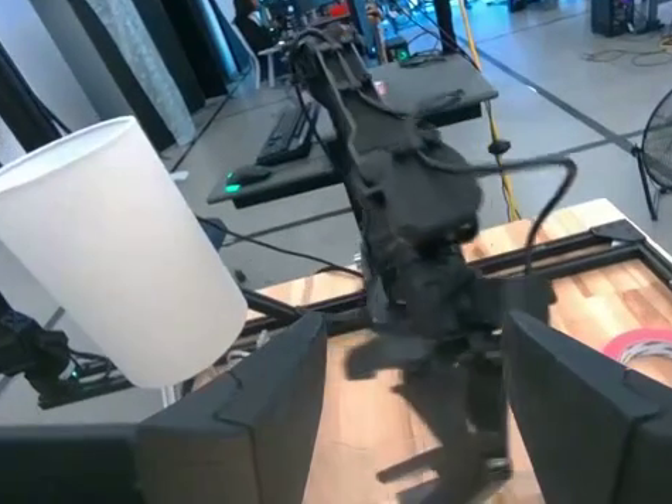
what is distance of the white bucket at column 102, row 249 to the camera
Approximately 0.402 metres

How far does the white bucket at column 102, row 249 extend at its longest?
Approximately 0.281 metres

